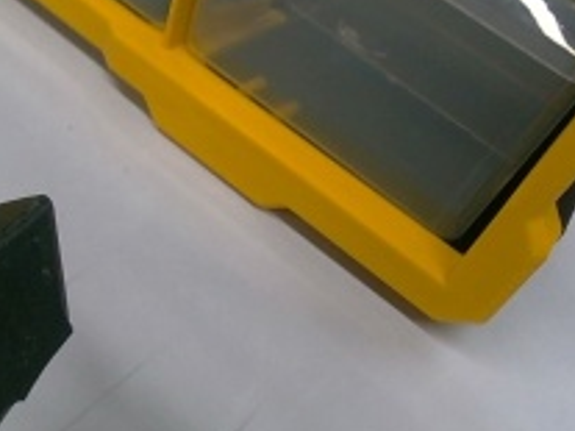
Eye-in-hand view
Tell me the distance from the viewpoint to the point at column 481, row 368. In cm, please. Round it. Around 19 centimetres.
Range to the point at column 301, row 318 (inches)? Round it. Approximately 7 inches.
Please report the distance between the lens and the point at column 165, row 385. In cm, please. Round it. Approximately 15 centimetres.
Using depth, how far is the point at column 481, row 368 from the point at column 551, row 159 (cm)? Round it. approx 8 centimetres
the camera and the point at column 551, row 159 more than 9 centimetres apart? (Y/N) Y
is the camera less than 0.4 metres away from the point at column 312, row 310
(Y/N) Y
